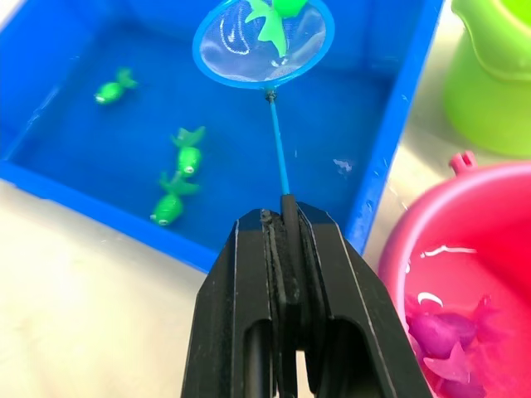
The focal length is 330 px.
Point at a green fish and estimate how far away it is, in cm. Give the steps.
Pixel: (111, 91)
Opposite edges: (96, 101), (130, 76)
Span in pixels = √((130 - 96)² + (101 - 76)²) = 42 px
True span ≈ 3.4 cm
Depth = focal length × true span / span in pixels = 330 × 3.4 / 42 = 26.7 cm
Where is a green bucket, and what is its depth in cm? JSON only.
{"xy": [487, 87], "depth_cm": 17.1}
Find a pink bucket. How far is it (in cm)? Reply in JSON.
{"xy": [458, 248], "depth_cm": 18.7}
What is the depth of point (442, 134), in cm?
22.1
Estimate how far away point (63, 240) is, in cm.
24.2
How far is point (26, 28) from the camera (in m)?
0.236
